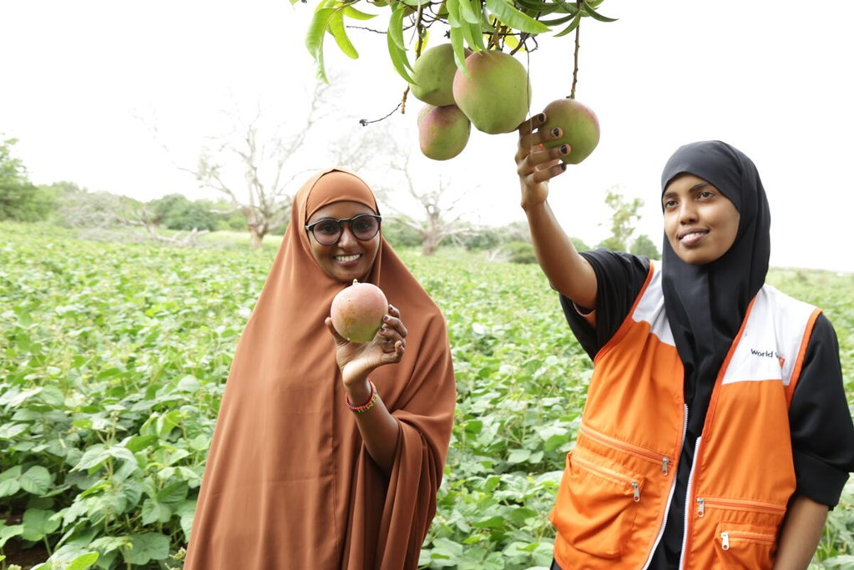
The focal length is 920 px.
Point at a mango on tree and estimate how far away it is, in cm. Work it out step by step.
Location: (492, 91)
Opposite edges: (477, 52), (509, 131)
Size in the image = sqrt((509 - 477)^2 + (131 - 52)^2) = 85 px
True size ≈ 10.8 cm
Distance = focal length * true size / size in the image = 920 * 10.8 / 85 = 116.9 cm
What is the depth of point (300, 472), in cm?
180.1
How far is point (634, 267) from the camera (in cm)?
172.4
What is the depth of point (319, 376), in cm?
185.1
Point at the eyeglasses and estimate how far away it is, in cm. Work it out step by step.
Location: (336, 229)
Opposite edges: (305, 230), (379, 224)
Size in the image = sqrt((379 - 305)^2 + (230 - 224)^2) = 74 px
True size ≈ 15.1 cm
Distance = focal length * true size / size in the image = 920 * 15.1 / 74 = 187.7 cm
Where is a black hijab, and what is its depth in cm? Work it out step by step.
Location: (720, 279)
Opposite edges: (694, 432), (730, 146)
Size in the image = sqrt((730 - 694)^2 + (432 - 146)^2) = 288 px
True size ≈ 50.2 cm
Distance = focal length * true size / size in the image = 920 * 50.2 / 288 = 160.4 cm
